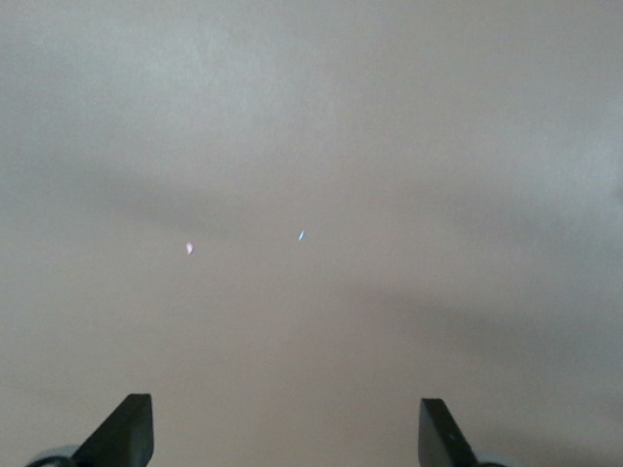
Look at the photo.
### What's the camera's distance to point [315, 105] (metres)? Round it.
around 0.37 m

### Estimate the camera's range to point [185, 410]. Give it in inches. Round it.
around 17 in

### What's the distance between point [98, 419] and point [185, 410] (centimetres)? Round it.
around 9 cm

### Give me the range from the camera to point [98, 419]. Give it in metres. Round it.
around 0.45 m

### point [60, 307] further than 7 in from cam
yes

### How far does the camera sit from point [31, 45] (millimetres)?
around 382 mm

